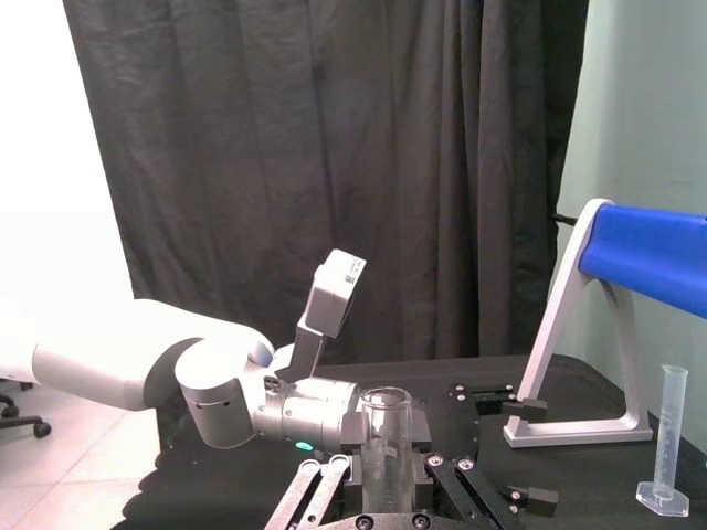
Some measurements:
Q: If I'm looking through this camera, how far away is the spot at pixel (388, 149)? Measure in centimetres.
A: ~111.8 cm
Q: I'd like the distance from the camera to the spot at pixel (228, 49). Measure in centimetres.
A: ~111.3 cm
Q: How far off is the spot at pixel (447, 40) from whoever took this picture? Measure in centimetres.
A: ~92.8 cm
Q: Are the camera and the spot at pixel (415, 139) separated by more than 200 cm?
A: No
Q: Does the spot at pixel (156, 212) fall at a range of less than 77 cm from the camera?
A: No
